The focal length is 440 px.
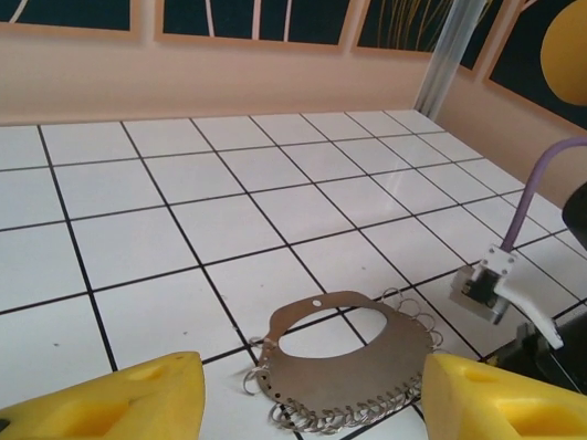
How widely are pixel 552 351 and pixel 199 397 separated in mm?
271

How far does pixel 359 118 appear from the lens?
808mm

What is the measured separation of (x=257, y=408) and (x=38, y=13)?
1.678 ft

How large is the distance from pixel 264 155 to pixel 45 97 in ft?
0.974

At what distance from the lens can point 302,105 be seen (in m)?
0.800

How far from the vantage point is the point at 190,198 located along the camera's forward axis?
50.6 centimetres

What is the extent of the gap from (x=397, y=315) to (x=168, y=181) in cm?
30.1

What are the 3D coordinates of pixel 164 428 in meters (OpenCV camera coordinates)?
(-0.021, 0.034, 0.072)

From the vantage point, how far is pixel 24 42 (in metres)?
0.530

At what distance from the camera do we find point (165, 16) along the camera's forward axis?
591mm

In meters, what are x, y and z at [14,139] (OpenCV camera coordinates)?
(-0.329, -0.095, 0.521)

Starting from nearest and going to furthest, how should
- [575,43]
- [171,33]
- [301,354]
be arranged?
[301,354] → [171,33] → [575,43]

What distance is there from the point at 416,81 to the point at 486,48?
5.87 inches

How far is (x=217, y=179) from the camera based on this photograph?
0.549 m

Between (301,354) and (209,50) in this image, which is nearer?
(301,354)

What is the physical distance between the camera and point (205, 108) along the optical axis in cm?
70.4

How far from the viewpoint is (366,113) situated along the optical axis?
33.35 inches

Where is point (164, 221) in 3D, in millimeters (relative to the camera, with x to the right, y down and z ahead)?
(-136, 2, 465)

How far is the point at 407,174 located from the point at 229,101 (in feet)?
1.020

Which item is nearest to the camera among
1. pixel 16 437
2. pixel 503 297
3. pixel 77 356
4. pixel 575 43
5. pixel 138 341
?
pixel 16 437

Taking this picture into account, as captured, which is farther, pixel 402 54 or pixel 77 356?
pixel 402 54

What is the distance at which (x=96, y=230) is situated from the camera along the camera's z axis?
433mm

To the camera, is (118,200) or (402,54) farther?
(402,54)
